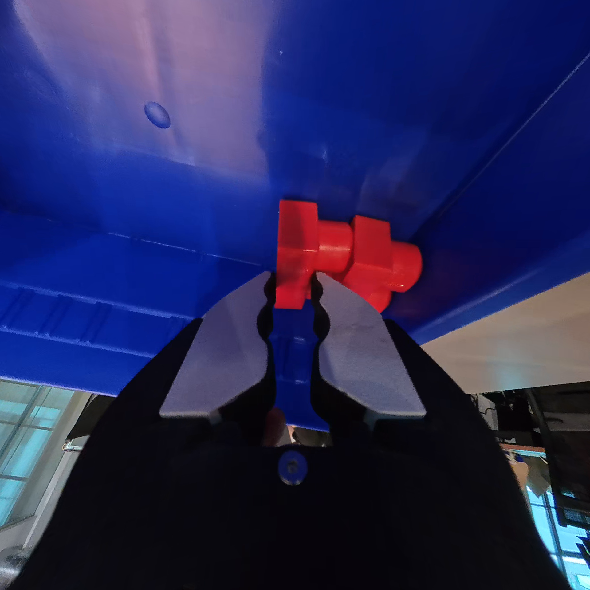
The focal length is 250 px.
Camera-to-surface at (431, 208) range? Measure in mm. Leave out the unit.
118

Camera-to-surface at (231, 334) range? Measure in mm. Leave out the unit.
86

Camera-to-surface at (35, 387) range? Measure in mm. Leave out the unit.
3960

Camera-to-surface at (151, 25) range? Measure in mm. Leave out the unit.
76

